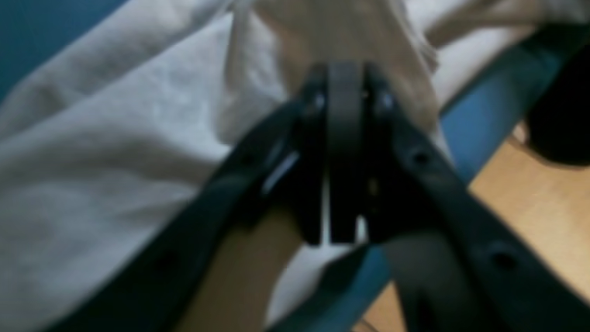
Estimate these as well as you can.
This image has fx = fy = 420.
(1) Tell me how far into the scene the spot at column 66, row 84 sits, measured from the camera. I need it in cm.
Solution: around 19.5 cm
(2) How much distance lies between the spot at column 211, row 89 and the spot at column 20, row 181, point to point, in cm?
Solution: around 8.7 cm
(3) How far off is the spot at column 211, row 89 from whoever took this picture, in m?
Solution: around 0.198 m
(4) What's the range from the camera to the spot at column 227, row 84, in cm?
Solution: around 19.8 cm
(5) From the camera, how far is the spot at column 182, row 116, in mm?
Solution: around 195 mm
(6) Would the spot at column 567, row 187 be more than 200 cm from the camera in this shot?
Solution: no
